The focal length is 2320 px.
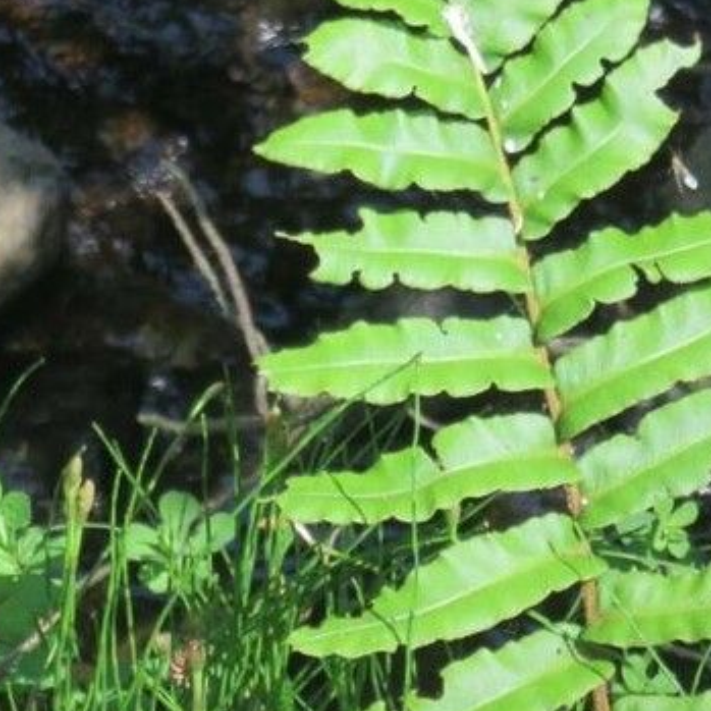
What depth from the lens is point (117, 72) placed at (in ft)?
20.0

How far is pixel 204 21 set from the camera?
243 inches

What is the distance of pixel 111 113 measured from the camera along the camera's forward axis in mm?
5993

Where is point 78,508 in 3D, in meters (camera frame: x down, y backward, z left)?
(0.15, -2.35, 0.28)

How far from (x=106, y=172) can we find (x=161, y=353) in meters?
0.68

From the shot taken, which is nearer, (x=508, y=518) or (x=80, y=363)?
(x=508, y=518)

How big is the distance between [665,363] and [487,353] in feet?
0.55

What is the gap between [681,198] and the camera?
181 inches

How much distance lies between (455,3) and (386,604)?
0.61 meters

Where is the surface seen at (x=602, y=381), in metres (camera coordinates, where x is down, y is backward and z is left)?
(0.03, -2.18, -0.23)

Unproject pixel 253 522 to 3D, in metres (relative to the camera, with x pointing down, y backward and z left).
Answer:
(0.18, -2.48, 0.11)

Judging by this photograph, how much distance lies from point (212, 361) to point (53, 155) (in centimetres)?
86

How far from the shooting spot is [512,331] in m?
2.22

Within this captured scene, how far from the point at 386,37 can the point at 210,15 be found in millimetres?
4037

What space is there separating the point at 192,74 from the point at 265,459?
11.7 feet

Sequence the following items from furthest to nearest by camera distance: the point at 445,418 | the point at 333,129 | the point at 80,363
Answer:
the point at 80,363 > the point at 445,418 > the point at 333,129

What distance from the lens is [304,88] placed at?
19.5ft

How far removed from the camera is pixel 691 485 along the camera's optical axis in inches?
83.7

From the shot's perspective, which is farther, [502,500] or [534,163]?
[502,500]

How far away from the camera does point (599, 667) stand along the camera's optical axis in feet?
6.96

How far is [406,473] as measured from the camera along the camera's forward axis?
83.4 inches

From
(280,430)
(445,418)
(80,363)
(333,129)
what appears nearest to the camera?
(333,129)

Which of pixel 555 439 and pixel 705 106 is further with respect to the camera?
pixel 705 106
